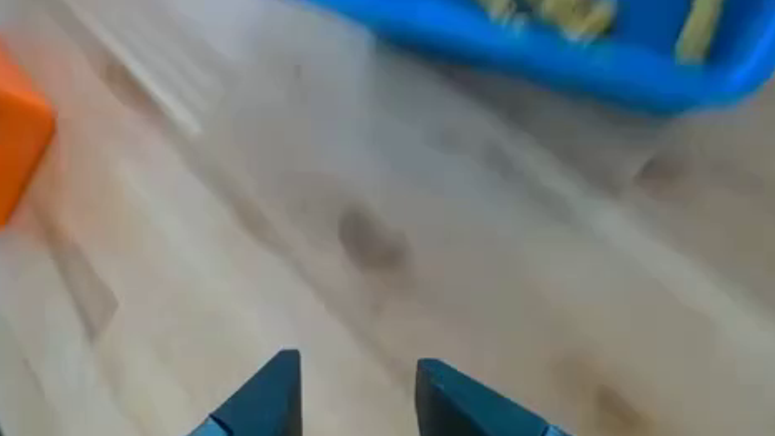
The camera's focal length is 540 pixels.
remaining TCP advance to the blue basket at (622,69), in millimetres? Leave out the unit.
37
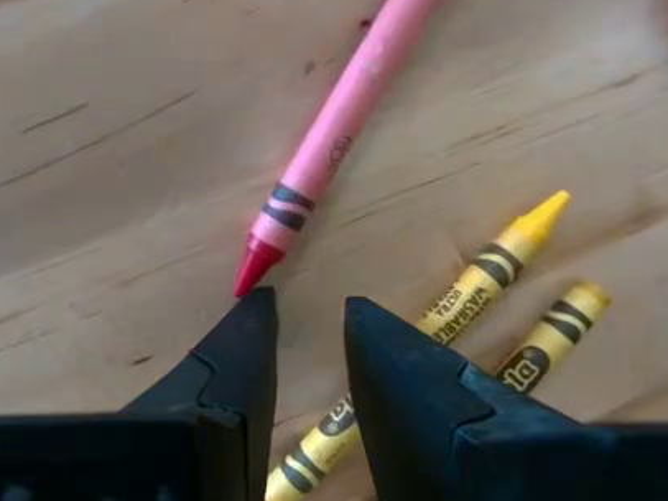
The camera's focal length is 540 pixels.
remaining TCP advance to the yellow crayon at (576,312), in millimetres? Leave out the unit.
7
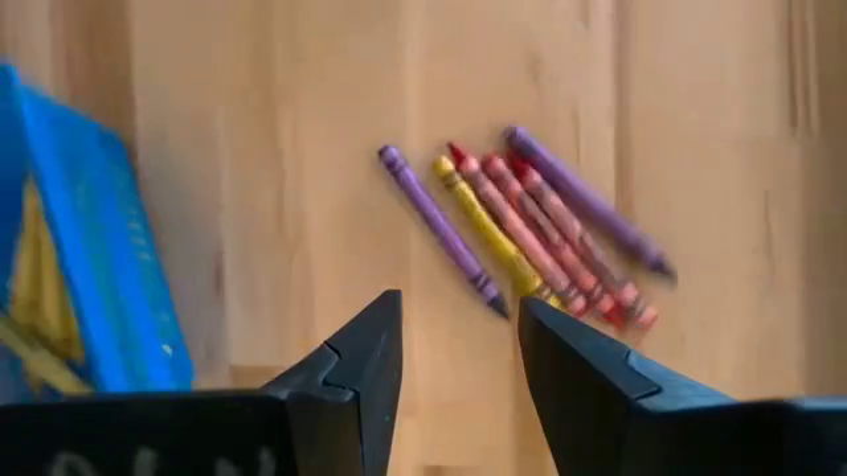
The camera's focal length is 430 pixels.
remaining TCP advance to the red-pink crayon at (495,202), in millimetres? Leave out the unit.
78
